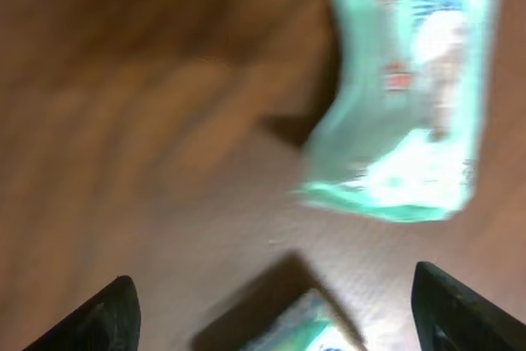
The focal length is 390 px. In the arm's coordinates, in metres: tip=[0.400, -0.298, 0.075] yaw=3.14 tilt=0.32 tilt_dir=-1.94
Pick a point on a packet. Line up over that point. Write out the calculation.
Packet: pixel (391, 151)
Where the gripper would land: (244, 214)
Offset right in the image ≈ 0.051 m
Offset up in the image ≈ 0.032 m
Image right, in the arm's axes = (cos(yaw), sin(yaw)) = (cos(3.14), sin(3.14)) = (-1.000, 0.002)
Image up, in the arm's axes = (-sin(yaw), cos(yaw)) = (-0.002, -1.000)
Move = offset right · image right + offset up · image up = 0.051 · (-1.000, 0.002) + 0.032 · (-0.002, -1.000) = (-0.051, -0.032) m
Target = tip + move = (0.400, -0.298) + (-0.051, -0.032) = (0.349, -0.330) m
Distance to move = √((-0.051)² + (-0.032)²) = 0.060 m
Lined up to begin with (within 0.02 m)? 0.060 ≥ 0.02, so no
